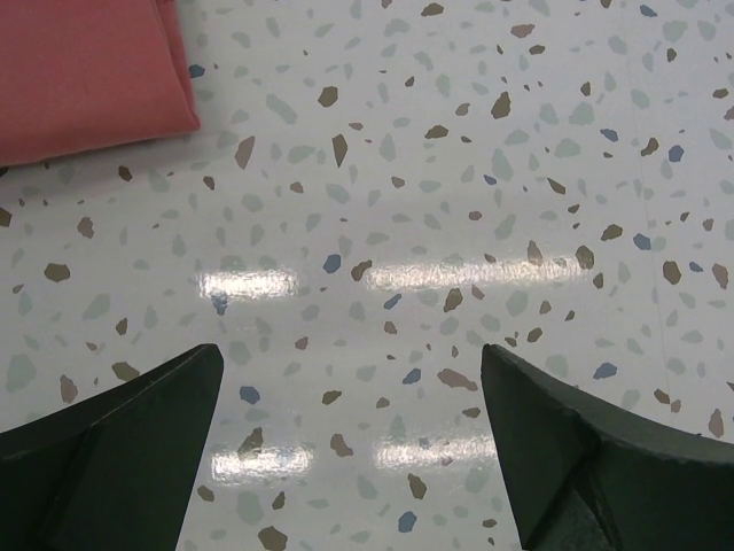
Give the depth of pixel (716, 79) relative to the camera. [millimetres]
371
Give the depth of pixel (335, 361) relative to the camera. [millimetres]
332
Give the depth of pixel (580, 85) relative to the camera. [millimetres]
366
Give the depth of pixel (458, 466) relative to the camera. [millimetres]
327
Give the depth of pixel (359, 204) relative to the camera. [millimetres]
347
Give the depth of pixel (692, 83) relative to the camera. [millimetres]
370
